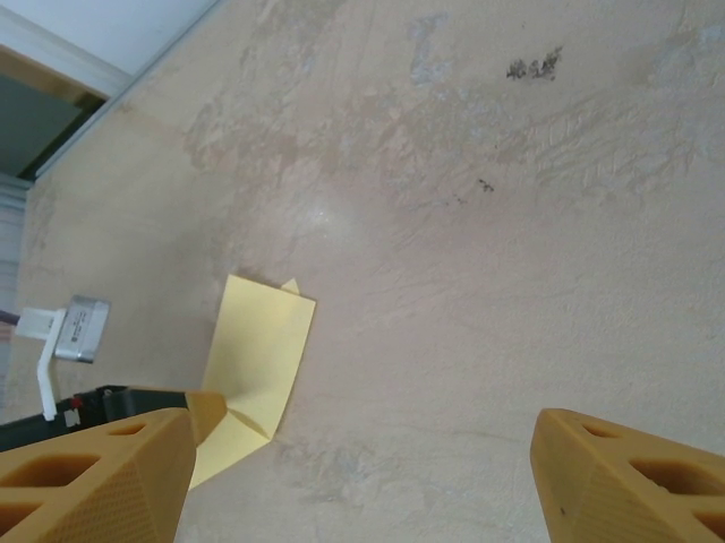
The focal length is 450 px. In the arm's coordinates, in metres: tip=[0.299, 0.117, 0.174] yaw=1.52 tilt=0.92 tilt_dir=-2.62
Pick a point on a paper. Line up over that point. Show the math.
Paper: at (258, 351)
Going straight down, the gripper lands at: (554, 406)
Offset right in the picture ≈ -0.215 m
Offset up in the picture ≈ 0.036 m
Picture right, in the arm's axes = (cos(yaw), sin(yaw)) = (cos(1.52), sin(1.52)) = (0.051, 0.999)
Picture up, in the arm's axes = (-sin(yaw), cos(yaw)) = (-0.999, 0.051)
Move = offset right · picture right + offset up · picture up = -0.215 · (0.051, 0.999) + 0.036 · (-0.999, 0.051) = (-0.047, -0.213) m
Target = tip + move = (0.299, 0.117) + (-0.047, -0.213) = (0.252, -0.096) m
Distance to move = √((-0.047)² + (-0.213)²) = 0.218 m
Already lined up (within 0.02 m)? 0.218 ≥ 0.02, so no
